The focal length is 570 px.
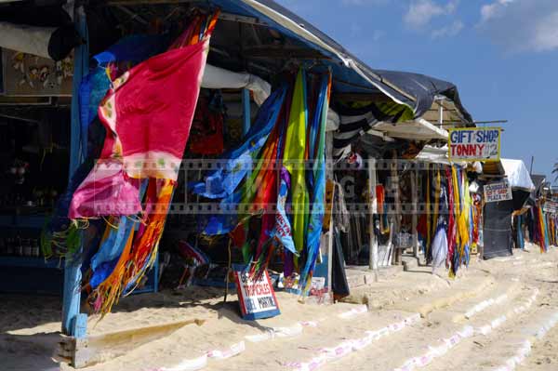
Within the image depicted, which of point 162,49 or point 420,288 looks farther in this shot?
point 420,288

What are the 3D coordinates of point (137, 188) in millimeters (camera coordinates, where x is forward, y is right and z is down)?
(3828, -947, 19)

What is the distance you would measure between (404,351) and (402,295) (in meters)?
3.13

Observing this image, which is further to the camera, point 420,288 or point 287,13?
point 420,288

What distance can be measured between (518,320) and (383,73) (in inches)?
201

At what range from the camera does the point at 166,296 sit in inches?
273

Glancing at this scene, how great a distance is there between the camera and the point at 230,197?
5.17 meters

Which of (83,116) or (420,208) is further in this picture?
(420,208)

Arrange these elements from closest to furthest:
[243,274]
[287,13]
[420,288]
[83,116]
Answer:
[83,116]
[287,13]
[243,274]
[420,288]

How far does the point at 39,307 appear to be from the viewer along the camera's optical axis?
606cm

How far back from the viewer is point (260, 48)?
5.94 meters

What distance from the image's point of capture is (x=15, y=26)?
14.4 ft

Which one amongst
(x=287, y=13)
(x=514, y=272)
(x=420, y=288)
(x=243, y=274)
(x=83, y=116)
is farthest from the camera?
(x=514, y=272)

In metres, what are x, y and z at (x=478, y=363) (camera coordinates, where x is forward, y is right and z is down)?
(6.48, 2.25, 2.01)

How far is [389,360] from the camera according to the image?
5875 millimetres

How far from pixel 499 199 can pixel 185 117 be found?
1461cm

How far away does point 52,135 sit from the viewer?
696 cm

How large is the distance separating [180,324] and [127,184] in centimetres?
209

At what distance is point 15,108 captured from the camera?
6461 millimetres

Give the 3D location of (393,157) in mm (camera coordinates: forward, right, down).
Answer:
(11250, 2253, -547)

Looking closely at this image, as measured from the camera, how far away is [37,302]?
633cm

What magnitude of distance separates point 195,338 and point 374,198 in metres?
5.96

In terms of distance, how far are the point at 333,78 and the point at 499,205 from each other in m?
16.0
